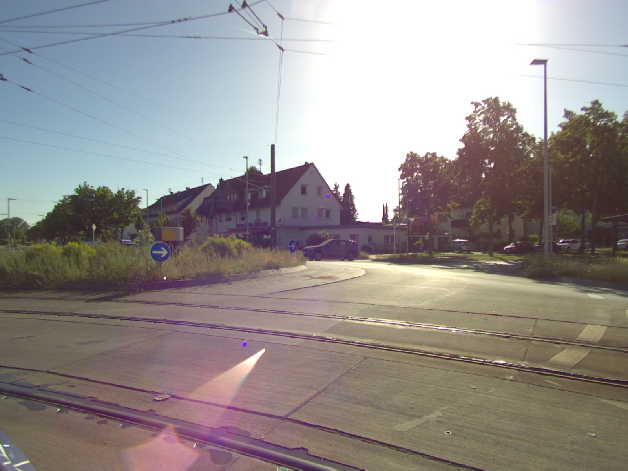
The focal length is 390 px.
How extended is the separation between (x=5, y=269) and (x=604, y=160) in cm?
4036

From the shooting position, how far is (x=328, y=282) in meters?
11.4

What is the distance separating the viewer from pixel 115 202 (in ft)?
212

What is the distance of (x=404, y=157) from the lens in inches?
1758

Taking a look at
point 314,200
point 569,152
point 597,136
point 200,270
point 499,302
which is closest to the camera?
point 499,302

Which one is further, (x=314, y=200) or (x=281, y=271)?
(x=314, y=200)

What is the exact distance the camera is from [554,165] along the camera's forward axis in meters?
38.5

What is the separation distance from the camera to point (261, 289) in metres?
10.2

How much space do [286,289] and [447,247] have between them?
46.3 meters

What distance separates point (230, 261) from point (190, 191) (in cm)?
6859

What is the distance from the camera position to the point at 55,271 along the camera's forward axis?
11411 mm

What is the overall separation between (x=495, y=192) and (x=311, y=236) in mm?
18367

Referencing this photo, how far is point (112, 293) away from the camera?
31.9 ft

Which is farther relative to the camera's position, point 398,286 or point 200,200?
point 200,200

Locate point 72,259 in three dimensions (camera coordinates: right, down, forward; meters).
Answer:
(-7.95, 0.76, 12.60)

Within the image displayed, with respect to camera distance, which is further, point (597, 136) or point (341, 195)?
point (341, 195)

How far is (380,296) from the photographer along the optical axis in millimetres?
8963

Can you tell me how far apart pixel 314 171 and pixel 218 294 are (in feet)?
133

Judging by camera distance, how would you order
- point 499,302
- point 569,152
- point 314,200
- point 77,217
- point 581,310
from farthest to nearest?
point 77,217 → point 314,200 → point 569,152 → point 499,302 → point 581,310

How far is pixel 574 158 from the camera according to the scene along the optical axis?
3337 cm

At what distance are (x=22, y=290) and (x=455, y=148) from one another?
33.1 m

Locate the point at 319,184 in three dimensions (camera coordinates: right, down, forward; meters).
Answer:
(0.65, -6.23, 49.37)

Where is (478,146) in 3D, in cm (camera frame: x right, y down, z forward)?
(1400, -740, 3390)
